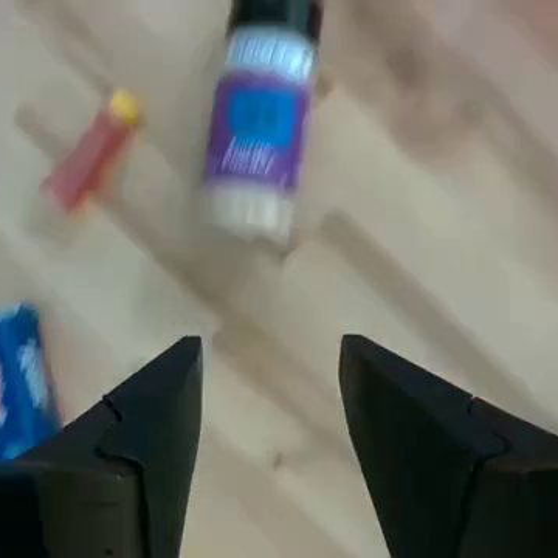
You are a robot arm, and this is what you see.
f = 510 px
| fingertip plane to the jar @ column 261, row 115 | 133 millimetres |
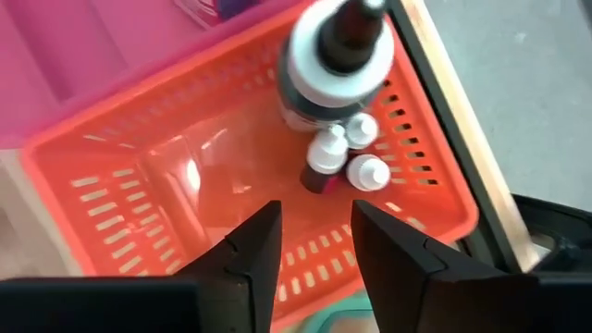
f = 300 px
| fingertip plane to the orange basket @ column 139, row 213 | 40 millimetres |
